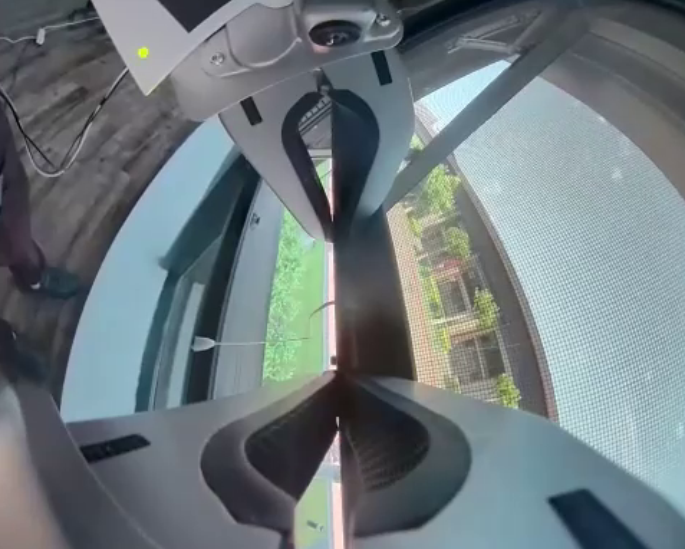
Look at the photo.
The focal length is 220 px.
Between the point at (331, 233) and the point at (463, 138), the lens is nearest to the point at (331, 233).
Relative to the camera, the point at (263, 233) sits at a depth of 16 inches.
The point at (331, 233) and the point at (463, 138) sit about 16 inches from each other.
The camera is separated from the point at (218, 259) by 12 inches.
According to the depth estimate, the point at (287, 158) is 4 inches from the camera.
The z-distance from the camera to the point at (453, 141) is 15 inches.
